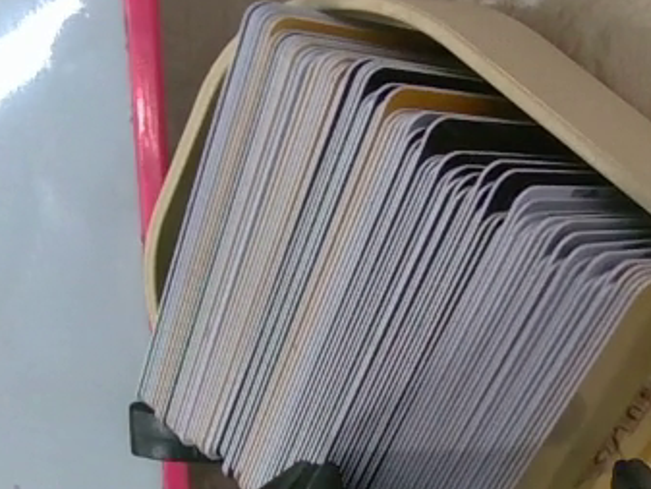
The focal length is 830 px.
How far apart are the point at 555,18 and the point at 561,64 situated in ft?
0.051

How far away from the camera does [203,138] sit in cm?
16.6

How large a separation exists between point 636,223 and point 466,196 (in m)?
0.027

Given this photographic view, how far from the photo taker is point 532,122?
13.3 centimetres

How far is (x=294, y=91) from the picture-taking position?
5.41 inches

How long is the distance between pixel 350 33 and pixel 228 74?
2.1 cm

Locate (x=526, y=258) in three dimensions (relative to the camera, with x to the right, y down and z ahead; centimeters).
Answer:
(2.9, 0.2, 11.9)

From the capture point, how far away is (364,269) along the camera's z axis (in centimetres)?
13.6

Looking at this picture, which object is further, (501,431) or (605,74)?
(605,74)

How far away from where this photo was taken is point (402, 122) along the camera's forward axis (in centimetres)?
12.6

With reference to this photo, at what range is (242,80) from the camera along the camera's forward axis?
143 mm

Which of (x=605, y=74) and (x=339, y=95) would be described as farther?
(x=605, y=74)

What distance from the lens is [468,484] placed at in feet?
0.440

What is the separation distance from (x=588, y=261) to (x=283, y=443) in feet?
0.232

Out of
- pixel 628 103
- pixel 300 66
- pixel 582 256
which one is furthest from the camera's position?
pixel 628 103

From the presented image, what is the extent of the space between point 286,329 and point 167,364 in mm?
33

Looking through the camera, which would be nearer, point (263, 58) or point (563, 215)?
point (563, 215)

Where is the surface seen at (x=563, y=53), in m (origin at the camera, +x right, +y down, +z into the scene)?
(0.047, -0.038, 0.163)

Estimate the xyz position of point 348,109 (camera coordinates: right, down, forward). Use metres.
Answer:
(0.004, -0.020, 0.132)

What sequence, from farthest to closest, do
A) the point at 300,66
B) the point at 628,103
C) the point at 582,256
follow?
the point at 628,103 → the point at 300,66 → the point at 582,256

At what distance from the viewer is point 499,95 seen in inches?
5.34

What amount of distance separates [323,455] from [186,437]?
34 millimetres

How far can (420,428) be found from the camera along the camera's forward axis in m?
0.137
